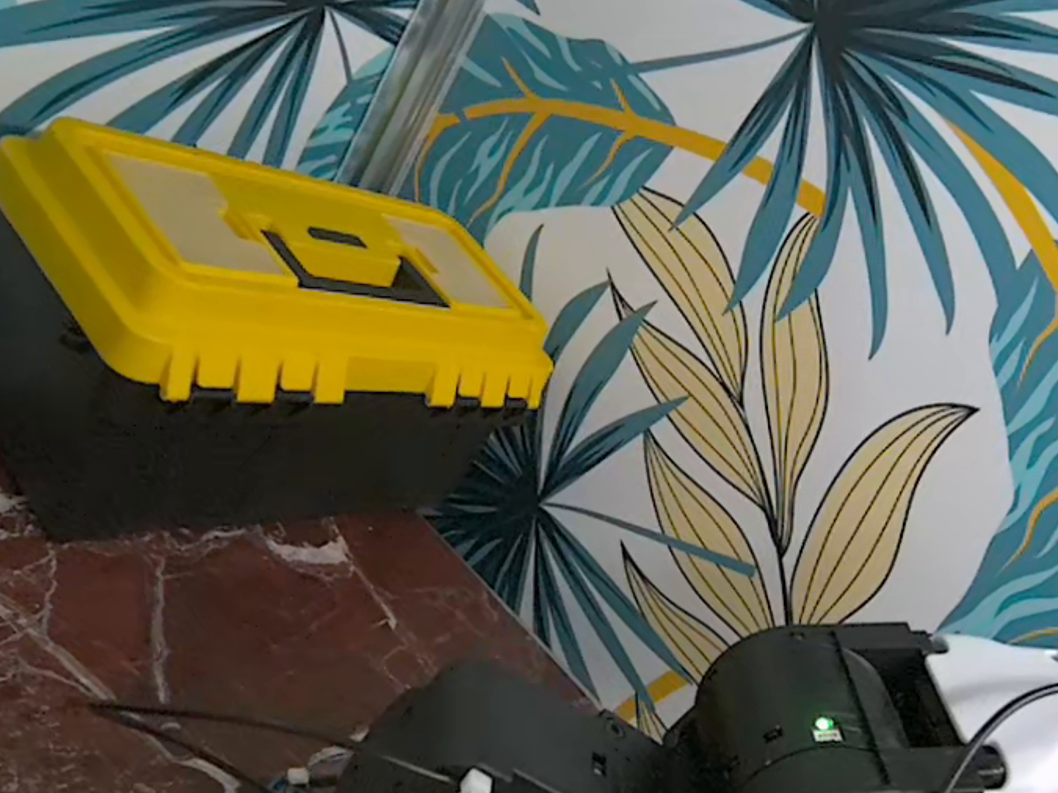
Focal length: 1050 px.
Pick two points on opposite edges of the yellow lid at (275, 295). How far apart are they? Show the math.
Physical span ≈ 35.6 cm
Endpoints: (19, 234), (549, 362)
Apparent span = √((549 - 19)² + (362 - 234)²) = 545 px
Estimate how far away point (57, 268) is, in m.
0.555
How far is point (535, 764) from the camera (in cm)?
27.4
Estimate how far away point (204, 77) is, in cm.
71.3
